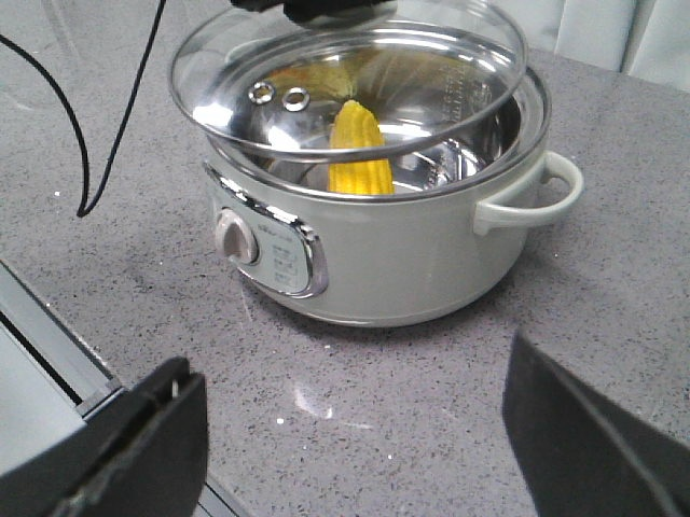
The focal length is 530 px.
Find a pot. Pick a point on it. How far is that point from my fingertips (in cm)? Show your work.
Where the fingertips would meet: pixel (355, 391), depth ~ 11.7 cm
Pot: pixel (403, 257), depth ~ 32.0 cm
Ahead = object depth - fingertip depth = 32.0 - 11.7 = 20.3 cm
Right of the fingertips ~ 3.5 cm
Down from the fingertips ~ -2.5 cm
Straight-line distance = sqrt(ahead**2 + right**2 + down**2) = sqrt(20.3**2 + 3.5**2 + (-2.5)**2) = 20.8 cm
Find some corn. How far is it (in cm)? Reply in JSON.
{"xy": [356, 128], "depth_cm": 41.7}
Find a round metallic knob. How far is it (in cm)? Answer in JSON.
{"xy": [235, 242], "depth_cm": 34.5}
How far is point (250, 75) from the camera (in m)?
0.41
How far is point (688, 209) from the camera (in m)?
0.47
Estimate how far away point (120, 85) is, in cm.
67.8
